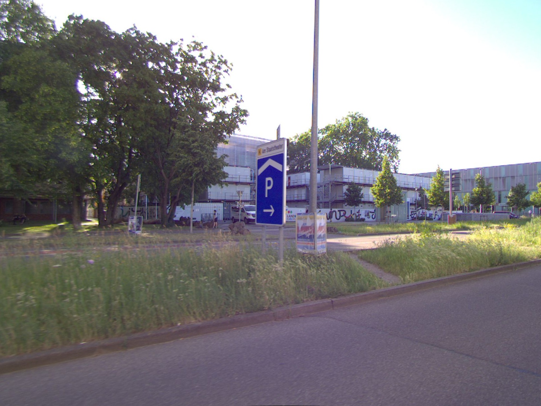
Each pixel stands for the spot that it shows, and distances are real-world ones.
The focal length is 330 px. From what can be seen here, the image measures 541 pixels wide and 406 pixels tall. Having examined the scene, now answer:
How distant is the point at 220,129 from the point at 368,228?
12.9 metres

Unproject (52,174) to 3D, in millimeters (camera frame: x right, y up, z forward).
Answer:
(-14376, 1843, 22865)

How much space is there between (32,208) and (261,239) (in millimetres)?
47716

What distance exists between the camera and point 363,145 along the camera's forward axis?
6967 cm

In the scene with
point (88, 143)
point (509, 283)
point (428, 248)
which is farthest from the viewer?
point (88, 143)

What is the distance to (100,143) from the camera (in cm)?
2497

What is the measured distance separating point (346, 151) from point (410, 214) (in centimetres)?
2471

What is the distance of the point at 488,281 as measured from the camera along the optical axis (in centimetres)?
627

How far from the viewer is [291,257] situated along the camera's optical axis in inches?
251

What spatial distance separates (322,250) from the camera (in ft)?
24.4

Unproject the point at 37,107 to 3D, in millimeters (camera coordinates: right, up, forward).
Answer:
(-13601, 5379, 20264)

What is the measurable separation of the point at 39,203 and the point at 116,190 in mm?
28789

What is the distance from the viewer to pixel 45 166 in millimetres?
20682

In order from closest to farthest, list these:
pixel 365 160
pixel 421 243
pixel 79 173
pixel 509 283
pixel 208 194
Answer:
pixel 509 283 → pixel 421 243 → pixel 79 173 → pixel 208 194 → pixel 365 160

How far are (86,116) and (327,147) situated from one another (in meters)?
55.8

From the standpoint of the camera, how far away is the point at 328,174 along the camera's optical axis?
5722cm

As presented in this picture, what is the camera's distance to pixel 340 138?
77245 mm

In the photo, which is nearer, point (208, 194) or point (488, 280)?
point (488, 280)

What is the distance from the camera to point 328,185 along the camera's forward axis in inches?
2087

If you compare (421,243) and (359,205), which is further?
(359,205)

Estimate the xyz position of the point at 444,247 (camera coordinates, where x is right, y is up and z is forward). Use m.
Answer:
(4.12, -1.00, 7.66)

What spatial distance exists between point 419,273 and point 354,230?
53.5 feet

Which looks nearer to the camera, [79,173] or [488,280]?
[488,280]
